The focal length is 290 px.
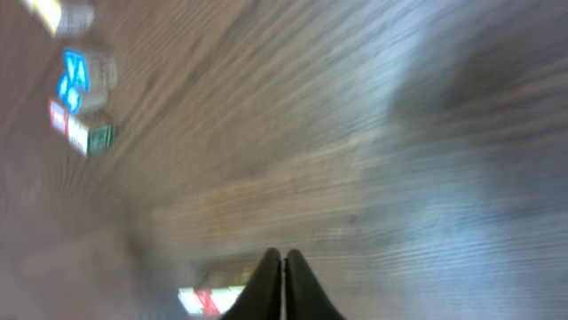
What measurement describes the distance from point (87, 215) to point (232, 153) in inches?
13.24

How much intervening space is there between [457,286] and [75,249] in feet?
1.968

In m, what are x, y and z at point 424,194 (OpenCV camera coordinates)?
(0.094, 0.023, 0.189)

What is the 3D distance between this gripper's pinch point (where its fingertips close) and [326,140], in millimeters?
126

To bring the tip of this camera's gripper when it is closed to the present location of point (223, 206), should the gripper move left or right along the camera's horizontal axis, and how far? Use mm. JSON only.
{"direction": "left", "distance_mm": 57}

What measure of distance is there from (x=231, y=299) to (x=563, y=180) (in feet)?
0.902

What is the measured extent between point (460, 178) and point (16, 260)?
1018 millimetres

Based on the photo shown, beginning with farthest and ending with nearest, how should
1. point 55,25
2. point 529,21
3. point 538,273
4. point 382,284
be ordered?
point 55,25
point 382,284
point 538,273
point 529,21

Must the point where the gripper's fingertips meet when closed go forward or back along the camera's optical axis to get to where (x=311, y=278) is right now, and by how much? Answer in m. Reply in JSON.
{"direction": "back", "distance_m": 0.024}

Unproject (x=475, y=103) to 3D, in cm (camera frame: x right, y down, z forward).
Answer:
(10.6, -3.0, 15.7)

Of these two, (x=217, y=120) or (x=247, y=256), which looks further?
(x=247, y=256)

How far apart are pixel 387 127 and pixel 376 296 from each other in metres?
0.146

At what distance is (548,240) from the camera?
16.5 cm

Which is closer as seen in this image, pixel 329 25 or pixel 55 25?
pixel 329 25

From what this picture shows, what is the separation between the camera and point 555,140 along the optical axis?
147 mm

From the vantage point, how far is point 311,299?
0.061m

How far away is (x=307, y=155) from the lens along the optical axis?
0.717ft

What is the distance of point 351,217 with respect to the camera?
221 millimetres

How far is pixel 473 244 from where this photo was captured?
0.186m

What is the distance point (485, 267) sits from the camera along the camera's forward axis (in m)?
0.188

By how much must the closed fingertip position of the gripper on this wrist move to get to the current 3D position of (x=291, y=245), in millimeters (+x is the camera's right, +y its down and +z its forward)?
(9, 44, 168)

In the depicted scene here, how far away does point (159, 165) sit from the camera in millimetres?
308

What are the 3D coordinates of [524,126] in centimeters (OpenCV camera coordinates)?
(12.8, -1.7, 15.0)

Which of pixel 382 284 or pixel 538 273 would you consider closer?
pixel 538 273

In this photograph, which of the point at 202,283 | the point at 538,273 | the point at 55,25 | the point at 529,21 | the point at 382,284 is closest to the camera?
the point at 529,21

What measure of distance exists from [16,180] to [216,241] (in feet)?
1.561

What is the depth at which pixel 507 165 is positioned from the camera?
0.161 metres
